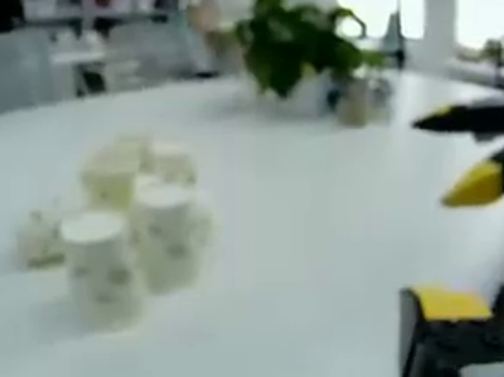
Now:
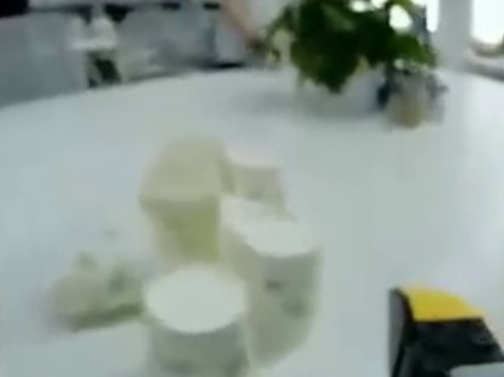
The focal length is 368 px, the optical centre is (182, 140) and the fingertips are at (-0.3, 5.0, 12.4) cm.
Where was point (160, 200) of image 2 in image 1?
[92, 176]
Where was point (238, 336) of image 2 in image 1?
[115, 252]
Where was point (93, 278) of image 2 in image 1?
[39, 229]
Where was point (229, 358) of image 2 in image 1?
[110, 268]
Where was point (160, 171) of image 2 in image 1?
[97, 156]
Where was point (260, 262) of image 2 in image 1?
[146, 213]
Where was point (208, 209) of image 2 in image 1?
[126, 183]
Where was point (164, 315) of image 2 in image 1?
[68, 236]
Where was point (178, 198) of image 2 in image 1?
[103, 174]
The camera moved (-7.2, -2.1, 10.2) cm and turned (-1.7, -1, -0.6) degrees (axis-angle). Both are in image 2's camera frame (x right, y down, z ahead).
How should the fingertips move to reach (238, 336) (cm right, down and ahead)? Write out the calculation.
Same point in image 1: (115, 252)
Lens distortion: too large to triangulate
Depth ≈ 15.8 cm
Right of the camera ≈ 2.7 cm
Down from the camera ≈ 9.5 cm
From the fingertips = (right, down, depth) - fingertips = (2.7, 9.5, 15.8) - (-0.3, 5.0, 12.4) = (3.0, 4.5, 3.4) cm
Between the fingers? no
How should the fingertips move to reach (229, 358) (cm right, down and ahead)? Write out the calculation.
Same point in image 1: (110, 268)
Lens distortion: too large to triangulate
Depth ≈ 15.7 cm
Right of the camera ≈ 2.3 cm
Down from the camera ≈ 10.8 cm
From the fingertips = (right, down, depth) - fingertips = (2.3, 10.8, 15.7) - (-0.3, 5.0, 12.4) = (2.6, 5.8, 3.3) cm
Between the fingers? no
